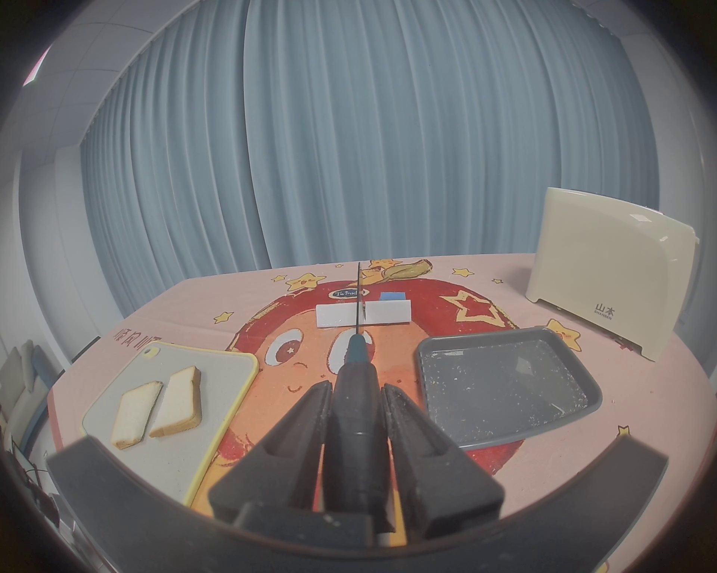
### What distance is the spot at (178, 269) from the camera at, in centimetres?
around 115.8 centimetres

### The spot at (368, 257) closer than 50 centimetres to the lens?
no

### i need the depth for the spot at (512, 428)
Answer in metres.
around 0.094 metres

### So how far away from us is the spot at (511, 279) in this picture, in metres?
around 0.290 metres

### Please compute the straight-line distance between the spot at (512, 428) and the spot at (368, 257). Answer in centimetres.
around 92.8 centimetres

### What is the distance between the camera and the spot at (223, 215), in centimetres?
around 92.7 centimetres

